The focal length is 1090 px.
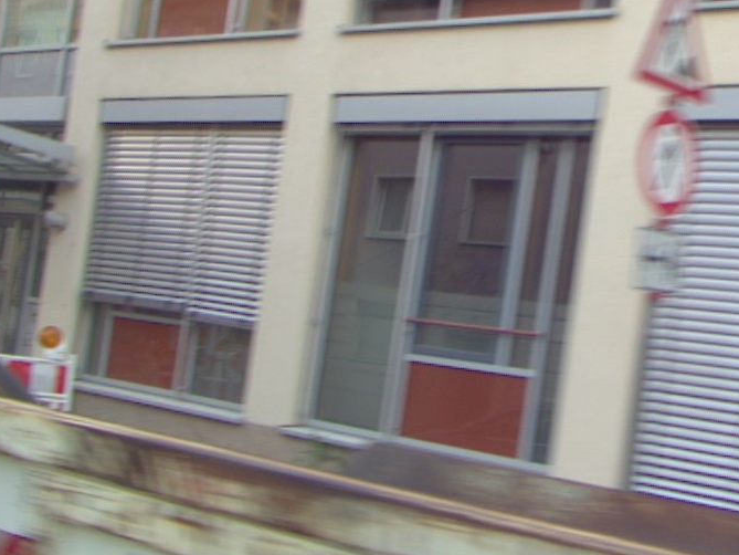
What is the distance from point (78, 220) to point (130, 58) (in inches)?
62.7

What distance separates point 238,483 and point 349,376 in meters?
15.9

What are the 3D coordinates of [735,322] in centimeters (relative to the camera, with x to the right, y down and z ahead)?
(230, 25, 662)

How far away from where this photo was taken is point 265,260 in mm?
9714

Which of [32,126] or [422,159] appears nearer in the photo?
[422,159]

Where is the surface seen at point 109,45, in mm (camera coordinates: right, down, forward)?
(-2418, -2121, 11508)

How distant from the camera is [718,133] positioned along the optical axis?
6943mm

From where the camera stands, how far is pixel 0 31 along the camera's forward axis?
13159 millimetres

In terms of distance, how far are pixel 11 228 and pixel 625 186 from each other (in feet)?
24.9

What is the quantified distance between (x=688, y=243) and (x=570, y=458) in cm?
186

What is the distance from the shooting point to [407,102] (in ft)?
28.8

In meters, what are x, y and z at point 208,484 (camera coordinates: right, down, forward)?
(-1.29, 1.65, 9.34)

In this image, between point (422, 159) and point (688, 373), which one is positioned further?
point (422, 159)

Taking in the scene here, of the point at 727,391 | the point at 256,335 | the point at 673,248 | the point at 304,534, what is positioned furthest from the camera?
the point at 256,335

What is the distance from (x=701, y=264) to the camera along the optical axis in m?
6.80

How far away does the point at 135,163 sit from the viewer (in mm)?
11102

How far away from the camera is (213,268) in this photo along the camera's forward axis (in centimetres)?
1010

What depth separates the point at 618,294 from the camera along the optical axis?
7192mm

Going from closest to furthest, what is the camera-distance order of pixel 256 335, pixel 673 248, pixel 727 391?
pixel 673 248 < pixel 727 391 < pixel 256 335

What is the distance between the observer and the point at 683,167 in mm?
5957

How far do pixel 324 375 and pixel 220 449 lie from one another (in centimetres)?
114

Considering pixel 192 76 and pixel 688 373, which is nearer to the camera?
pixel 688 373

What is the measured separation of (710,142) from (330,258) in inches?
140
